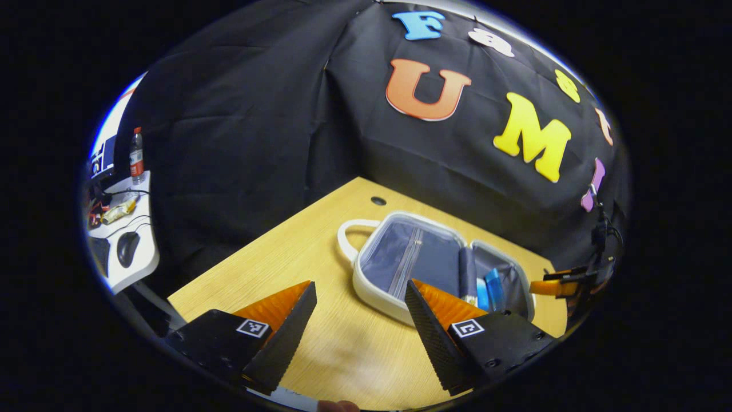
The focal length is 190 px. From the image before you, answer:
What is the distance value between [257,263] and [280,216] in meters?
0.48

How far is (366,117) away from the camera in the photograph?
580mm

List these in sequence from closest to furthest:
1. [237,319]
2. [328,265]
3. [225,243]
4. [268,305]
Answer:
1. [237,319]
2. [268,305]
3. [328,265]
4. [225,243]

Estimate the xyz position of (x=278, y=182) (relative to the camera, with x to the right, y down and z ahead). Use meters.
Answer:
(-0.318, -0.104, 0.604)

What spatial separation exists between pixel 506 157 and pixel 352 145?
0.57 metres

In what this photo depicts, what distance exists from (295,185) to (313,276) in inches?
19.64

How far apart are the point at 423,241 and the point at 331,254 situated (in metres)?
0.19

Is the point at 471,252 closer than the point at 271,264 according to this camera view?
No

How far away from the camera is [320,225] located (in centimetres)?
37.0

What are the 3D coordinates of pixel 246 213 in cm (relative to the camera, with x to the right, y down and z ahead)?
(-43.8, 2.2, 57.0)

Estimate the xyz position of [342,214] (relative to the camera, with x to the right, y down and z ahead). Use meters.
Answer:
(-0.055, 0.018, 0.434)

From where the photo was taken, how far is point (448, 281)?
270mm

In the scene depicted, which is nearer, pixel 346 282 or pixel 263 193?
pixel 346 282

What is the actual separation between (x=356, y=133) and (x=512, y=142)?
1.884 feet

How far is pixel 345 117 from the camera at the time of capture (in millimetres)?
591

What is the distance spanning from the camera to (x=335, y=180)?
73.1 cm

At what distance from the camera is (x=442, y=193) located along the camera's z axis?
61.4cm

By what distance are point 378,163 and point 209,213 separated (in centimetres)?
65.2

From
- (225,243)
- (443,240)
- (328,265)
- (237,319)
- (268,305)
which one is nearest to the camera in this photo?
(237,319)

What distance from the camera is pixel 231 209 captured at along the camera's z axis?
51.7 cm

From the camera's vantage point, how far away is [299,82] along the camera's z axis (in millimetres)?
443

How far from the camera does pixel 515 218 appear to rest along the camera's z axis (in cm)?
53.7

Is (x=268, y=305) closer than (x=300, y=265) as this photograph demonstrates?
Yes
